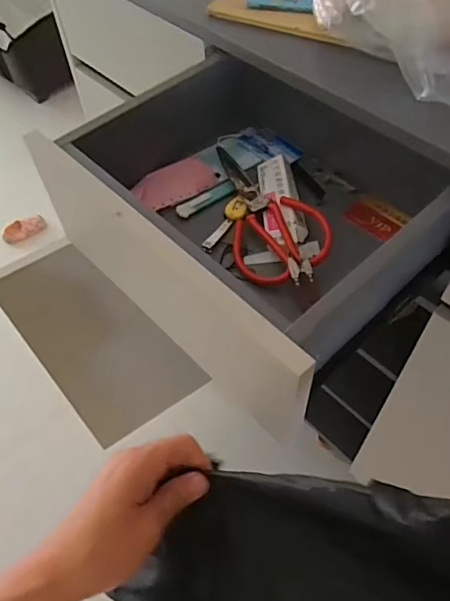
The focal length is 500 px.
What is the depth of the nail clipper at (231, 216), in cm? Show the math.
Edges: (245, 199), (201, 245)
Actual size ≈ 7.6 cm
Size in the image = √((245 - 201)² + (245 - 199)²) = 64 px
Distance from the camera = focal length · actual size / size in the image = 500 · 7.6 / 64 = 59.4 cm
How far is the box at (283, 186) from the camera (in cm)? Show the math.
Edges: (276, 155), (298, 243)
Actual size ≈ 10.9 cm
Size in the image = √((298 - 276)² + (243 - 155)²) = 91 px
Distance from the camera = focal length · actual size / size in the image = 500 · 10.9 / 91 = 59.9 cm
